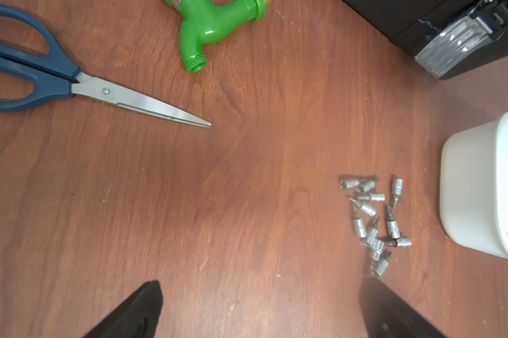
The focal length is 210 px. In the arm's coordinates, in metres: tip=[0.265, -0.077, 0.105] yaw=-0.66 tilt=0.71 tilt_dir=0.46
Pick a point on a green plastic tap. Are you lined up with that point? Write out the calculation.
Green plastic tap: at (211, 22)
Spot straight below the gripper: (224, 246)
Error right in the picture ≈ -0.021 m
Error up in the picture ≈ 0.174 m
Picture right, in the arm's axes = (cos(yaw), sin(yaw)) = (cos(-0.66), sin(-0.66)) = (0.790, -0.613)
Picture up, in the arm's axes = (-sin(yaw), cos(yaw)) = (0.613, 0.790)
Move = error right × picture right + error up × picture up = -0.021 × (0.790, -0.613) + 0.174 × (0.613, 0.790) = (0.090, 0.150) m
Goal = tip + move = (0.265, -0.077) + (0.090, 0.150) = (0.355, 0.073) m
Length of the move = √(0.090² + 0.150²) = 0.175 m
Lined up (within 0.02 m)? 0.175 ≥ 0.02, so no
